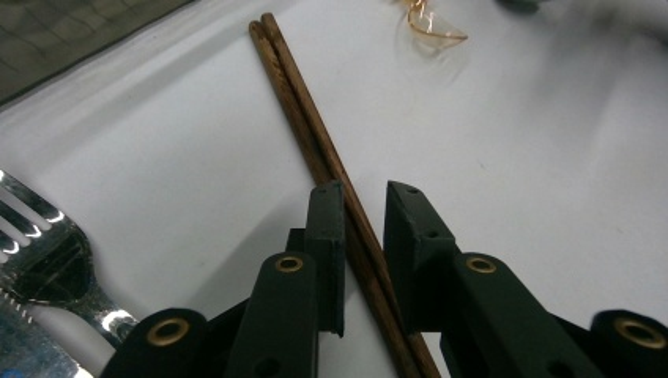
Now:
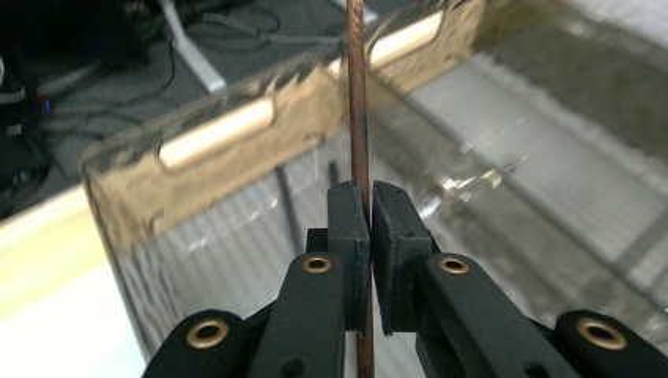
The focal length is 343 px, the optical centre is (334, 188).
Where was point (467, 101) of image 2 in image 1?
out of view
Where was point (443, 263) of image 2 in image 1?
on the gripper
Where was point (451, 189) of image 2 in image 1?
out of view
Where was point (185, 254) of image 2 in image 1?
out of view
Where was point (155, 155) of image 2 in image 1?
out of view
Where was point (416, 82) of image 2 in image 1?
out of view
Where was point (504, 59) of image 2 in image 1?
out of view
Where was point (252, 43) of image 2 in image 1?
out of view
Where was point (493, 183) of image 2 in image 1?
out of view
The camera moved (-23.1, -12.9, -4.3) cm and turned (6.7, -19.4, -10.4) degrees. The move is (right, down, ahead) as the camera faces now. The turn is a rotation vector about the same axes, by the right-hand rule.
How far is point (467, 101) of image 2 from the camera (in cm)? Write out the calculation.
In image 1: out of view, so can't triangulate
Depth ≈ 31.0 cm
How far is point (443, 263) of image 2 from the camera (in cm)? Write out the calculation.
In image 1: it moves with the camera, so can't triangulate
Depth ≈ 7.0 cm
